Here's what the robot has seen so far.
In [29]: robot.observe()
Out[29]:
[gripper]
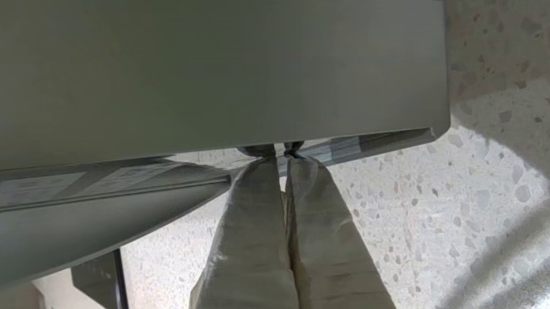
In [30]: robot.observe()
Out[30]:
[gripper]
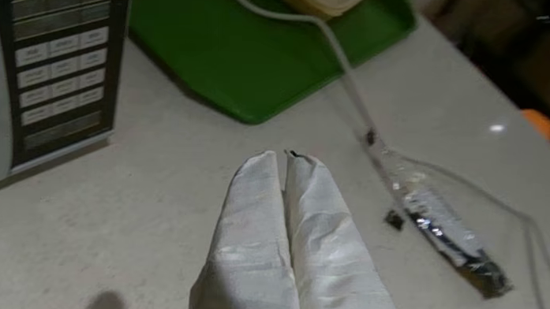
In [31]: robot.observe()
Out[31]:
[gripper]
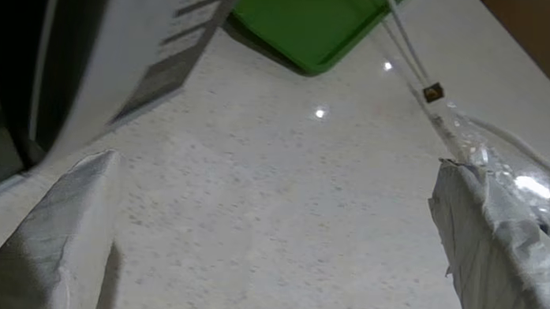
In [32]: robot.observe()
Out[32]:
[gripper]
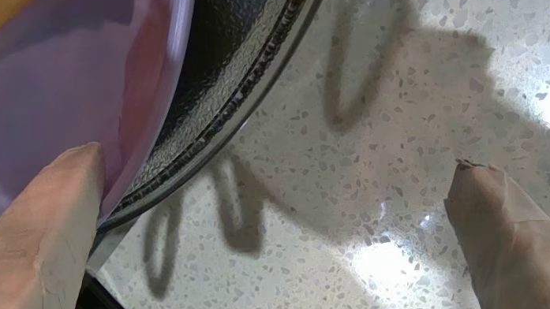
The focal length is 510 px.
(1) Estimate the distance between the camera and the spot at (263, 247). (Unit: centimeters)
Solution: 21.3
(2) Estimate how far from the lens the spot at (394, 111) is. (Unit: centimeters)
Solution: 18.5
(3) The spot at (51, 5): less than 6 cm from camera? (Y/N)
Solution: N
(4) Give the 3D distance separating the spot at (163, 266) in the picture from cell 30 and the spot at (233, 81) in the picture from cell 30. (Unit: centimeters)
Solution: 25.5
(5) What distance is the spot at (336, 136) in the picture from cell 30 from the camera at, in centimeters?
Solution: 59.1
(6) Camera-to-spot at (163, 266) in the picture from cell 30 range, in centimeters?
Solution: 43.6
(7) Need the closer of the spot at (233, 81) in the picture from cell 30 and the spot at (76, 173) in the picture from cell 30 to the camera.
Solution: spot at (76, 173) in the picture from cell 30
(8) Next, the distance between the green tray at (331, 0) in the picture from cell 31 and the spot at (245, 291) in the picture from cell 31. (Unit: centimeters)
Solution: 32.7
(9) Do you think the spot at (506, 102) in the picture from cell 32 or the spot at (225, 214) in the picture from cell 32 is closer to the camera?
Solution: spot at (506, 102) in the picture from cell 32
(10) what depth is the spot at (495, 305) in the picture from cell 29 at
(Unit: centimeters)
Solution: 14.9
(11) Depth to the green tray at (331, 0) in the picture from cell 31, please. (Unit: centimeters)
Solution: 53.1
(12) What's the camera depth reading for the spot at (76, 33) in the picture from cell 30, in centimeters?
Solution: 31.4
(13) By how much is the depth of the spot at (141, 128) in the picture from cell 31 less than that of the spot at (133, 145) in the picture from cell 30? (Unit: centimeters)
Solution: 15.1
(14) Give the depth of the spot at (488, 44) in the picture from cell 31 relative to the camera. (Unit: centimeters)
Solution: 65.0
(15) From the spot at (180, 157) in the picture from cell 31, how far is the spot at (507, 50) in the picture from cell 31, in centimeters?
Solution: 49.3
